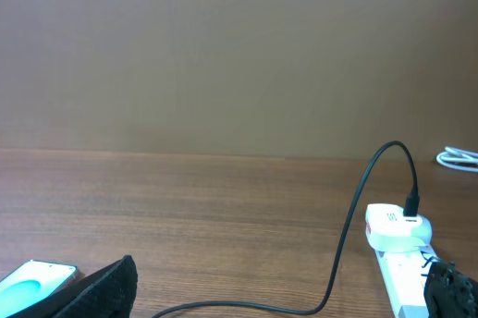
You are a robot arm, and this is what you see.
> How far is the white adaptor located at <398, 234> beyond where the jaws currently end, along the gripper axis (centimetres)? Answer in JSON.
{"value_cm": 19.9}
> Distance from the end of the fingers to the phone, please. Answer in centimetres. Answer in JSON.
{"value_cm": 35.4}
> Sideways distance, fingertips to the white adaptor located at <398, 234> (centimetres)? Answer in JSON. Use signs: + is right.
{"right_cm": 12.8}
